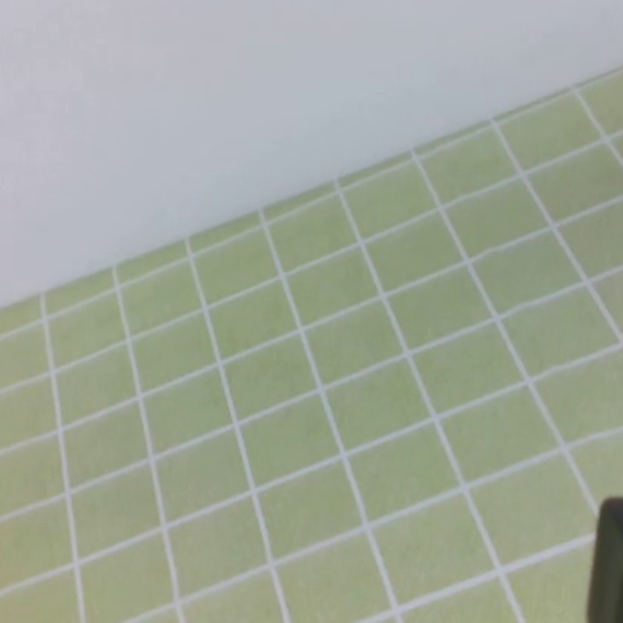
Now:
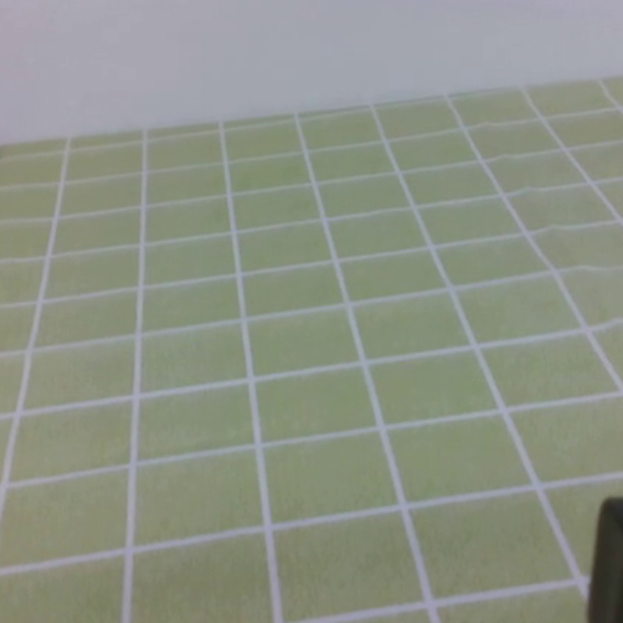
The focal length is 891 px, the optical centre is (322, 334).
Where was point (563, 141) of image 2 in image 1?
[549, 213]
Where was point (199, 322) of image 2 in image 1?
[228, 571]
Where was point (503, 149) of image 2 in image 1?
[486, 236]
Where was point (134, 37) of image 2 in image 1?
[75, 199]
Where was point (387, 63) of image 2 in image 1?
[344, 140]
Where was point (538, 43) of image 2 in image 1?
[502, 74]
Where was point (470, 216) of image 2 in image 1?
[467, 360]
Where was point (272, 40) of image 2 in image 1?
[217, 158]
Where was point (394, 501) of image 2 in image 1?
out of view
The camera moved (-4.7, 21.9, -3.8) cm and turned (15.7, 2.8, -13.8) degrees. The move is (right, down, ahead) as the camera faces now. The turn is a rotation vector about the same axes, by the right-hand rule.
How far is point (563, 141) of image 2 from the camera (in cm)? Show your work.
In image 1: (549, 213)
Lens distortion: small
Corrected for the turn = (549, 213) rotated by (-15.7, -2.8, 13.8) degrees = (498, 509)
Parallax in y = 509 - 141 = 368 px
Pixels from centre = 509 - 334 = 175 px
Depth = (focal length · move down - pixels from centre · move ahead) / parallax = (891 · 21.9 - 175 · (-3.8)) / 368 = (19512.9 - (-665)) / 368 = 20177.9 / 368 = 54.8 cm
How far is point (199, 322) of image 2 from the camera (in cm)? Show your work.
In image 1: (228, 571)
Lens distortion: small
Corrected for the turn = (228, 571) rotated by (-15.7, -2.8, 13.8) degrees = (77, 821)
Parallax in y = 821 - 322 = 499 px
Pixels from centre = 821 - 334 = 487 px
Depth = (focal length · move down - pixels from centre · move ahead) / parallax = (891 · 21.9 - 487 · (-3.8)) / 499 = (19512.9 - (-1850.6)) / 499 = 21363.5 / 499 = 42.8 cm
